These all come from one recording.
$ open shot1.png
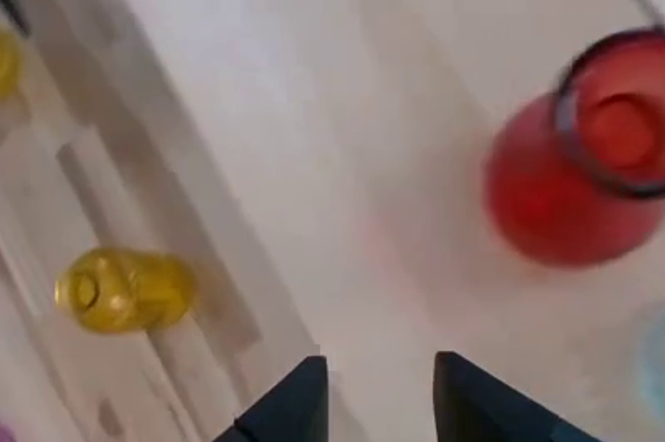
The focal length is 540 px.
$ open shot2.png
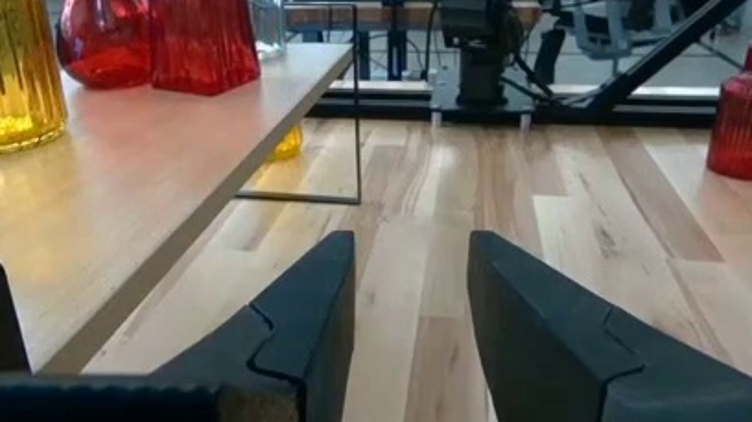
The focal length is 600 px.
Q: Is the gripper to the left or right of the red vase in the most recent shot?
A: right
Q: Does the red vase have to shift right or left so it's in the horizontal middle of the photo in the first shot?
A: left
